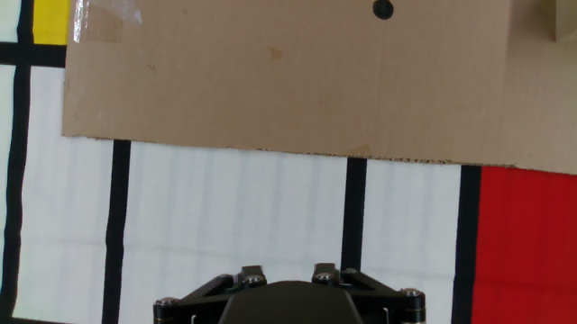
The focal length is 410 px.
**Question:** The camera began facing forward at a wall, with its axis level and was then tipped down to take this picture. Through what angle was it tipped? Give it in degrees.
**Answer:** 85 degrees.

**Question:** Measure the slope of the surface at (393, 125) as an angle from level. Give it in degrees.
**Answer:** 1 degree.

